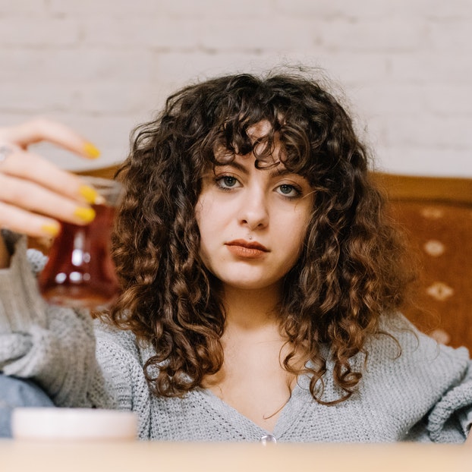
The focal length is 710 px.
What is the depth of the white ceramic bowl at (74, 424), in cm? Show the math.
Edges: (11, 424), (137, 424)
Real size: about 10.0 cm
Apparent size = 137 - 11 = 126 px
Depth = focal length * real size / apparent size = 710 * 10.0 / 126 = 56.3 cm
